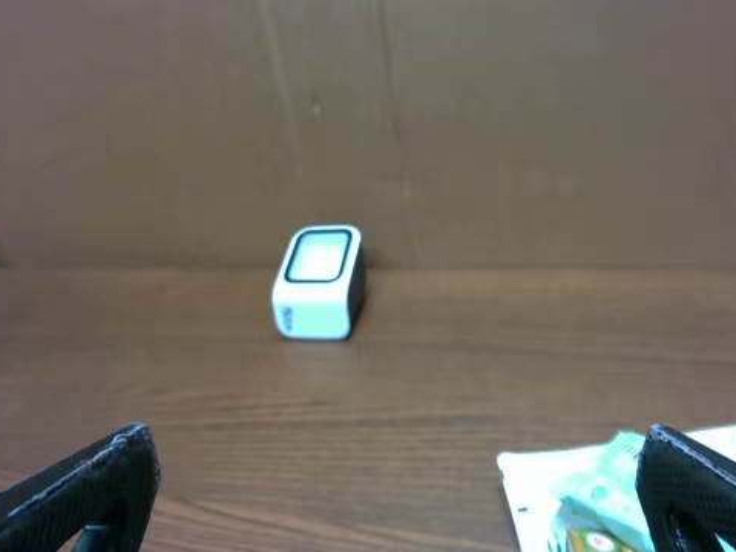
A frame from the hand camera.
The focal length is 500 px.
Input: Depth of the spot at pixel (63, 59) from the viewer?
Output: 70.1 cm
Input: The spot at pixel (733, 123) — depth?
Output: 49.9 cm
Input: Which object lies further away from the lens, the spot at pixel (716, 354) or the spot at pixel (40, 387)?
Output: the spot at pixel (40, 387)
Input: Distance of the spot at pixel (508, 89) relative to the spot at pixel (733, 123)?
Output: 23.9 cm
Input: How far is the spot at pixel (112, 506) from me, looking through this camera?
Output: 8.5 cm
Input: i need the depth for the spot at pixel (508, 89)
Output: 55.0 cm
